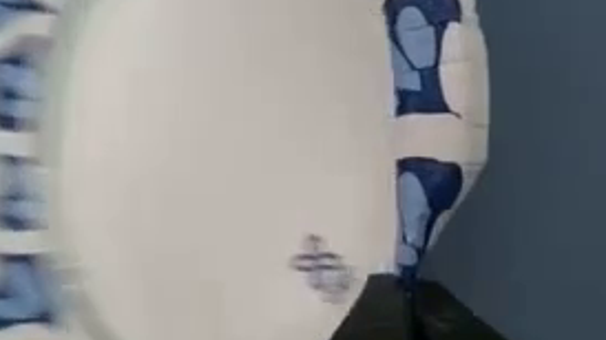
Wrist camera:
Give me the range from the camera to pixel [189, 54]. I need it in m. 0.187 m
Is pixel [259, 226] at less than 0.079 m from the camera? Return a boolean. False
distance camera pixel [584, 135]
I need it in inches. 7.5 in
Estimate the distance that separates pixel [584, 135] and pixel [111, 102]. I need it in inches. 5.0 in
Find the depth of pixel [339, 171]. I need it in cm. 16.7 cm
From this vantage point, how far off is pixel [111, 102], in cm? 19.5 cm
